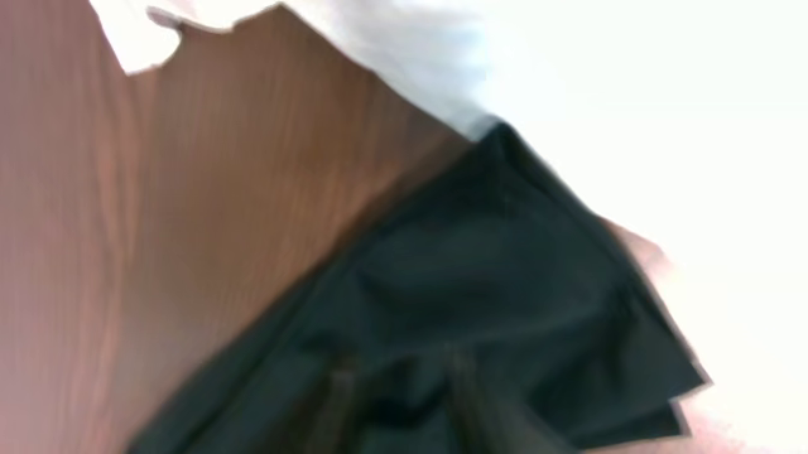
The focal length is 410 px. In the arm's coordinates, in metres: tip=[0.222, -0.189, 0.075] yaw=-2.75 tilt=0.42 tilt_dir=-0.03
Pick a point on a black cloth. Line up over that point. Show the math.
Black cloth: at (480, 264)
Spot straight below the gripper: (478, 258)
Offset right in the image ≈ 0.000 m
Offset up in the image ≈ -0.002 m
Image right, in the arm's axes = (cos(yaw), sin(yaw)) = (cos(-2.75), sin(-2.75)) = (-0.924, -0.382)
Image up, in the arm's axes = (-sin(yaw), cos(yaw)) = (0.382, -0.924)
Move = offset right * image right + offset up * image up = 0.000 * (-0.924, -0.382) + (-0.002) * (0.382, -0.924) = (-0.001, 0.002) m
Goal = tip + move = (0.222, -0.189) + (-0.001, 0.002) = (0.221, -0.187) m
Length of the move = sqrt((-0.001)^2 + 0.002^2) = 0.002 m
Lined up to begin with (within 0.02 m)? 0.002 < 0.02, so yes
